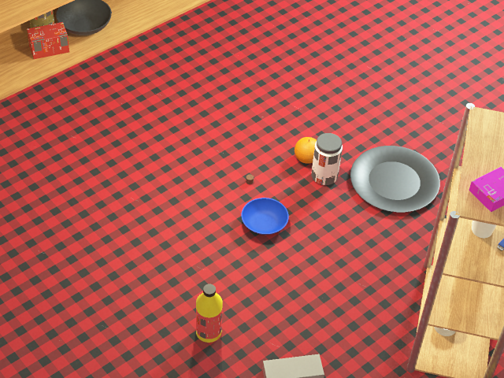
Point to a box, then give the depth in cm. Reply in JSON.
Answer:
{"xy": [490, 189], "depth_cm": 220.4}

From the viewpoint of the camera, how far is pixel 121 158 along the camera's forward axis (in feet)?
10.08

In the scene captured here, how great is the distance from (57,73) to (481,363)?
1.56 meters

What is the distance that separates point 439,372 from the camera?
8.633ft

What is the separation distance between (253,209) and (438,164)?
1.904ft

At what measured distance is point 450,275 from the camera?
2339 millimetres

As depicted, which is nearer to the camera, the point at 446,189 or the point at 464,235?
the point at 464,235

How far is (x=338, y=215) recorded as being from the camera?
2964mm

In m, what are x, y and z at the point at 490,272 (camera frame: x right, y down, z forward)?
(0.527, 0.184, 2.347)

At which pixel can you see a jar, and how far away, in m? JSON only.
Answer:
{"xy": [327, 159], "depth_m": 2.950}

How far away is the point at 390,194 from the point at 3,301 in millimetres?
1108

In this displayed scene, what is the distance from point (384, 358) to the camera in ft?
8.72

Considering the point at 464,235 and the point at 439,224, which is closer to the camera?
the point at 464,235

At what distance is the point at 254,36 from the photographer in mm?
3456

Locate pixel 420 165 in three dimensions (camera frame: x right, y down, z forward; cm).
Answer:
(49.0, -6.8, 308.9)

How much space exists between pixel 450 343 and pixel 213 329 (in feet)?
1.97

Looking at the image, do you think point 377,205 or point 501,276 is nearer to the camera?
point 501,276

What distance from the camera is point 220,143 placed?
3.13 meters

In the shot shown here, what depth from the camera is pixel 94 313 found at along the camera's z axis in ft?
8.90
